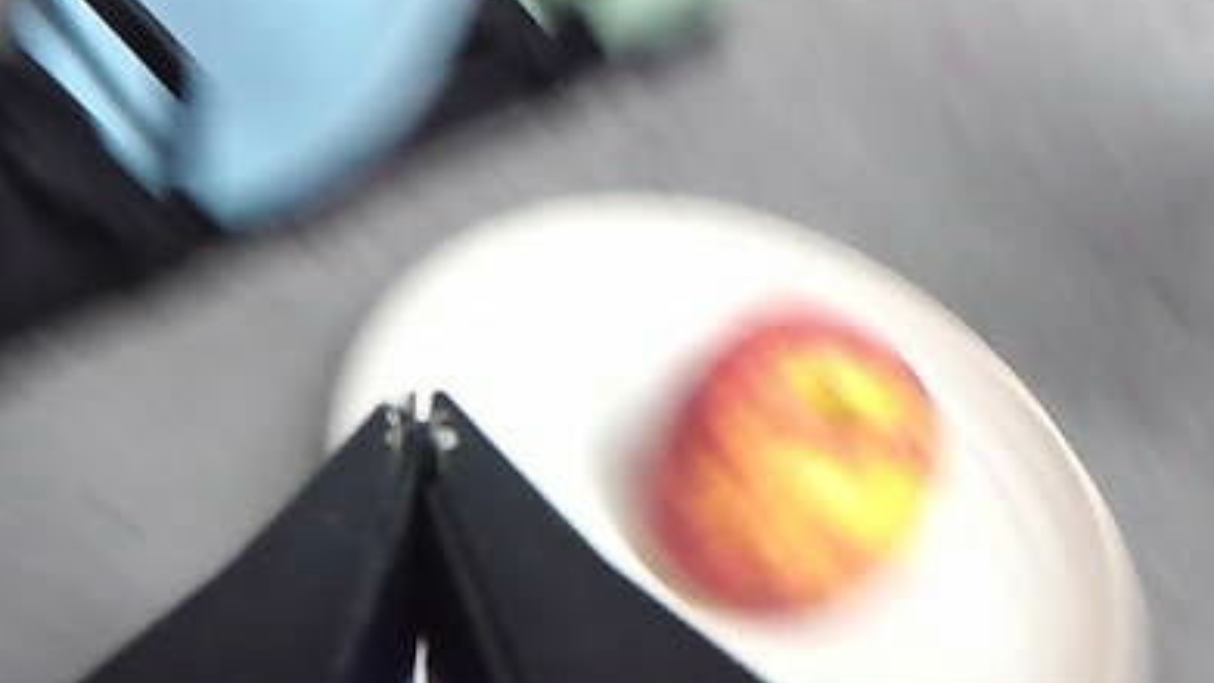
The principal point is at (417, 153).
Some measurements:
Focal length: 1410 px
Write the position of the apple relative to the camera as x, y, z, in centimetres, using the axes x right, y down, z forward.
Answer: (8.9, 7.2, 33.0)
